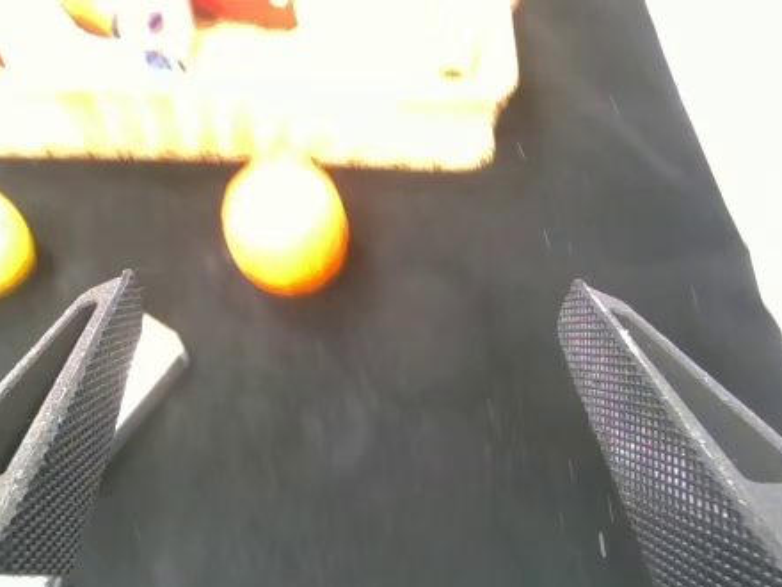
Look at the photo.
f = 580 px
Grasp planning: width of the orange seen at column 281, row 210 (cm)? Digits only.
6.8
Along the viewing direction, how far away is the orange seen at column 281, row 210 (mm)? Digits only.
313
